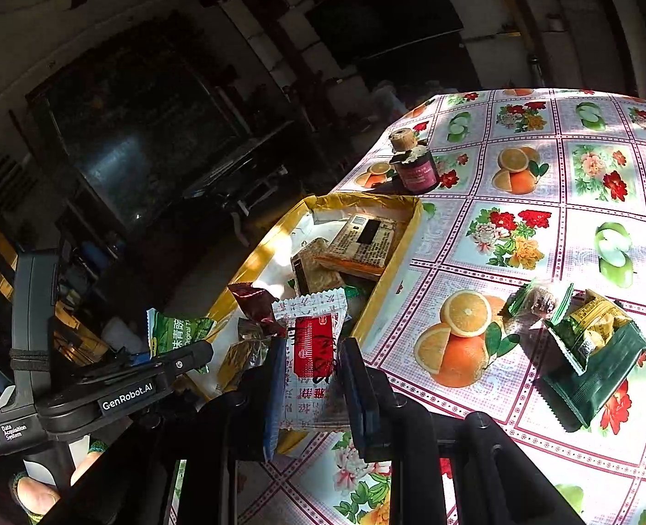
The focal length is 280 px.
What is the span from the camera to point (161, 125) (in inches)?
97.37

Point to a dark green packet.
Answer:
(599,368)

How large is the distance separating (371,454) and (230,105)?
3725 mm

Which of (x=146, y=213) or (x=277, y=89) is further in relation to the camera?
(x=277, y=89)

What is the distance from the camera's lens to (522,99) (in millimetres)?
333

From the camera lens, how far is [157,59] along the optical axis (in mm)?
2213

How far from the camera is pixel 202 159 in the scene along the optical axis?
2876 mm

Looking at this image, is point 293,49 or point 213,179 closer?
point 213,179

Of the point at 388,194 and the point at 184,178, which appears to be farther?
the point at 184,178

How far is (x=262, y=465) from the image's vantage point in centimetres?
19.3

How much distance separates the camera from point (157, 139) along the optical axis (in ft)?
8.124

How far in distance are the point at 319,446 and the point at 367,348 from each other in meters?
0.096

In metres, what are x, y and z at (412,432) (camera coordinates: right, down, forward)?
(0.023, 0.043, 0.060)

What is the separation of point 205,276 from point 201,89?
7.424 feet

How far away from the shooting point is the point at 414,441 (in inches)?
2.21

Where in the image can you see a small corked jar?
[415,166]

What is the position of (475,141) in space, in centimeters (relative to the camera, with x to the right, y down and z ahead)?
(24.2, -19.2, 37.0)

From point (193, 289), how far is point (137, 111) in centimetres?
207.0

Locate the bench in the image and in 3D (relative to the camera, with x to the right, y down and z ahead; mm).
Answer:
(544,211), at (245, -58, 237)

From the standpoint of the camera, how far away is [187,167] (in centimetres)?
275.6
